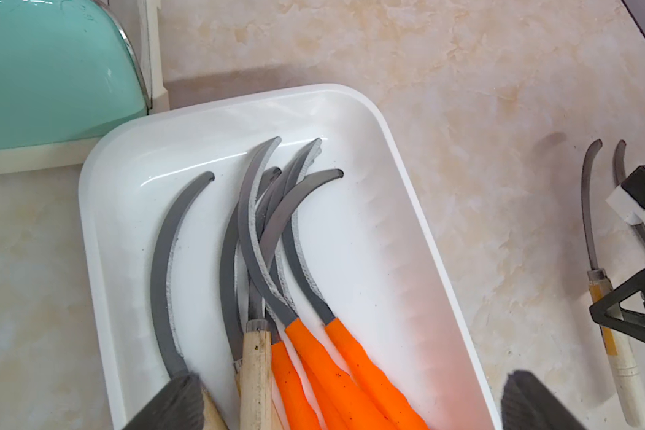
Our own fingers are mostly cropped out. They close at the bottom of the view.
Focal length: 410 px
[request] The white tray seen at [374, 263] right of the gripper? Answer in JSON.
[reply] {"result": true}
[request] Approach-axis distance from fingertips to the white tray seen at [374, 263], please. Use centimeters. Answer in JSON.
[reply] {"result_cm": 25.3}
